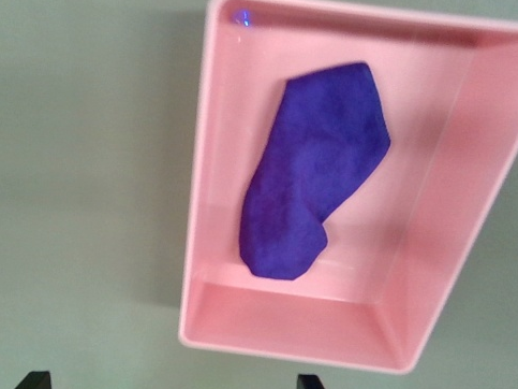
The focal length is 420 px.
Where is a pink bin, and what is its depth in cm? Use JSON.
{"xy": [290, 339], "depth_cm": 44.4}
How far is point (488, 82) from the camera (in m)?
0.346
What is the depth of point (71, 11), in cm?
37.9
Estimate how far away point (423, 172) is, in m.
0.423
